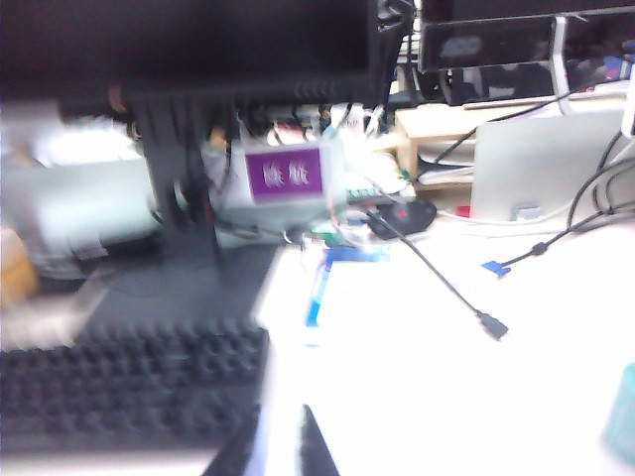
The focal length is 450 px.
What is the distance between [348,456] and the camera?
366 mm

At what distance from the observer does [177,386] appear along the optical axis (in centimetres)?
40.4

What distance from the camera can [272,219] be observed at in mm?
710

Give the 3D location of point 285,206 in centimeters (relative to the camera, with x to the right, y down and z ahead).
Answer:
(-6.3, -5.1, 69.8)

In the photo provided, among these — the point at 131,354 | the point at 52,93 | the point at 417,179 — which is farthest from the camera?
the point at 417,179

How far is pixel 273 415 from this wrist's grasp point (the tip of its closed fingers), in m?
0.34

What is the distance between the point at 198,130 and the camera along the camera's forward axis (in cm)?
58.5

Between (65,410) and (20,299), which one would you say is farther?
(20,299)

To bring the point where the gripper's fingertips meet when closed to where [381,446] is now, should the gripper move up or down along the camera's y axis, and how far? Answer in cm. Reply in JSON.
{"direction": "down", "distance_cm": 13.3}

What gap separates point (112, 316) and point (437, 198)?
0.53 m

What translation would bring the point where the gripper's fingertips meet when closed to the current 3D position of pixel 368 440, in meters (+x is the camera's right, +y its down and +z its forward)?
(0.045, 0.131, 0.284)

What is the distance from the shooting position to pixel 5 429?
0.38m

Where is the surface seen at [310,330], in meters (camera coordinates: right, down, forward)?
(-0.017, 0.099, 0.485)

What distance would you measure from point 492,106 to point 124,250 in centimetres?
67.8

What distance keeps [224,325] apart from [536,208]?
1.695ft

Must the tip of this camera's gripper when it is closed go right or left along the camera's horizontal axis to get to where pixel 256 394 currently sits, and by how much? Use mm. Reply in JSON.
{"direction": "left", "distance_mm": 52}

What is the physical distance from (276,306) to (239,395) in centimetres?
17.5

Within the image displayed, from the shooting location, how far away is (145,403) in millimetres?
389

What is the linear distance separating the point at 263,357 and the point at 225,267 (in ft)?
0.75

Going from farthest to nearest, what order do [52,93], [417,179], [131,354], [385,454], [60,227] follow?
[417,179] → [60,227] → [52,93] → [131,354] → [385,454]

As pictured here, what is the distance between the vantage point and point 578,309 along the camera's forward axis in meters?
0.52

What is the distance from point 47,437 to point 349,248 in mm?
410

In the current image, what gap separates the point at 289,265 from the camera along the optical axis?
65.5cm

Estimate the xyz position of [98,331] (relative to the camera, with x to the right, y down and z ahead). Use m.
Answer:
(-0.237, 0.097, 0.473)

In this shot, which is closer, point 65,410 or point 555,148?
point 65,410

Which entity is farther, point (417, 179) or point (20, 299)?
point (417, 179)

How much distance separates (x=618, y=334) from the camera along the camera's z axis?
473mm
